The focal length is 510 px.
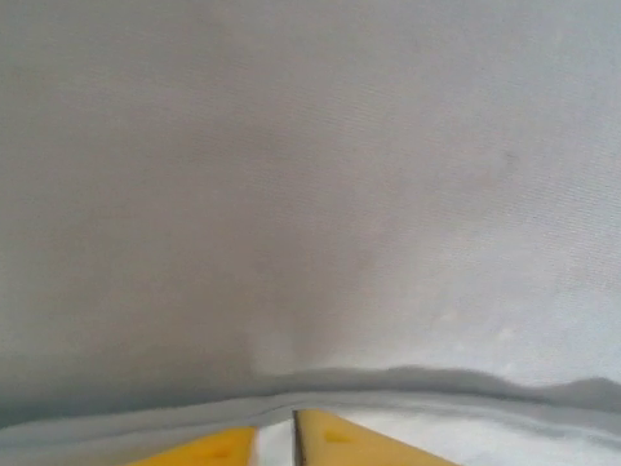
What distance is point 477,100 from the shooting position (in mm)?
92

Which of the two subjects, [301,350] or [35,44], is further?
[301,350]

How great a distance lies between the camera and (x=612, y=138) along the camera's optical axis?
4.04 inches

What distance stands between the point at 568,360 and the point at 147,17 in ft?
0.38

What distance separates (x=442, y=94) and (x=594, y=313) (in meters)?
0.07

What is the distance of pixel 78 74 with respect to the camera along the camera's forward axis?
7.2 cm

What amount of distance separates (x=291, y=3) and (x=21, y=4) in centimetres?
3.8

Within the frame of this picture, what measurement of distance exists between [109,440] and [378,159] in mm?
75

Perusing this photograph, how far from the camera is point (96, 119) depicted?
0.247 feet

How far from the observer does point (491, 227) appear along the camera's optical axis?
10.3cm

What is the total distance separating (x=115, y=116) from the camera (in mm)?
76

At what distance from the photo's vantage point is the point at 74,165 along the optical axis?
0.08m

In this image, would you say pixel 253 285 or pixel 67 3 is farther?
pixel 253 285

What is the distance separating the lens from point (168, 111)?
78 mm

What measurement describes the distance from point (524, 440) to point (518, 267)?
4.7 cm

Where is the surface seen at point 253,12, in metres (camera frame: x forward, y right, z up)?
(0.076, -0.009, 0.033)

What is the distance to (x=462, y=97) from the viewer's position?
9.1 cm

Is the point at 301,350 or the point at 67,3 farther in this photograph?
the point at 301,350

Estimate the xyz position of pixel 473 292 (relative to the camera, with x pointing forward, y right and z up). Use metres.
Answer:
(0.107, 0.033, -0.012)

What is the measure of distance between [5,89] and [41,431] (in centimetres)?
6.5

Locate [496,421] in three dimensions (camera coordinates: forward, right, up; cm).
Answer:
(12.0, 4.3, -4.4)
